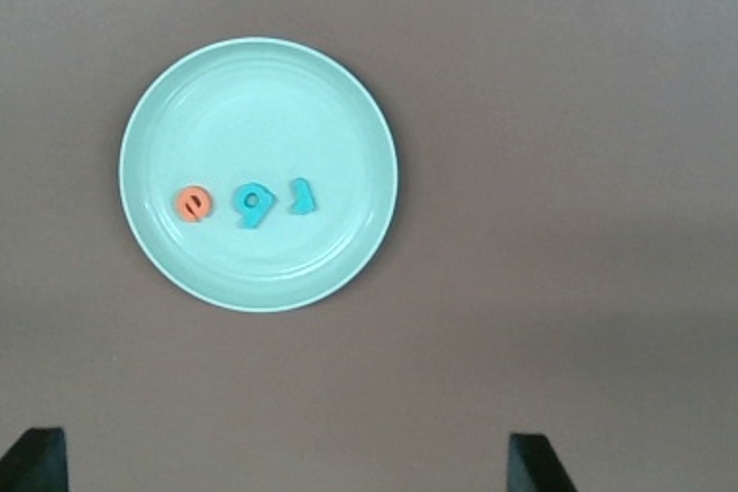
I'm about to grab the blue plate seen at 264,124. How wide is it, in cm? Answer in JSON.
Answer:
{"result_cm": 19.9}
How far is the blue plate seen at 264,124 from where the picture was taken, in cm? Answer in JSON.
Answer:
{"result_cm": 55.0}
